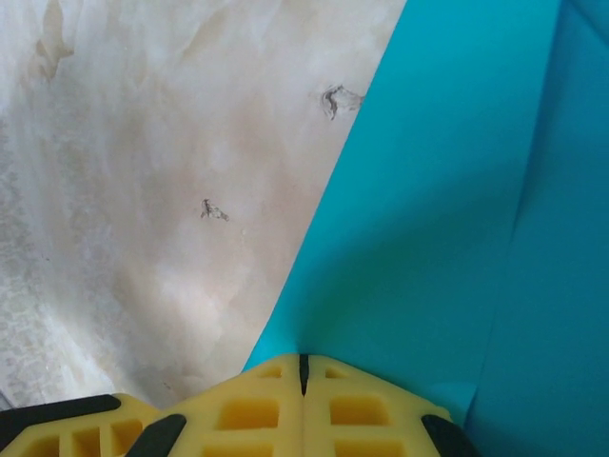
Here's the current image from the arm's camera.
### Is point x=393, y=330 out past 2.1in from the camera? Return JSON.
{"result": true}

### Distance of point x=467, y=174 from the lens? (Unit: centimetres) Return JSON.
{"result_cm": 6.2}

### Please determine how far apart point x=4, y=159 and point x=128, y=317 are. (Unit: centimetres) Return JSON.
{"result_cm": 18.2}

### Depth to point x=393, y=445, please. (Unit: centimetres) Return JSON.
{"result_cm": 5.8}

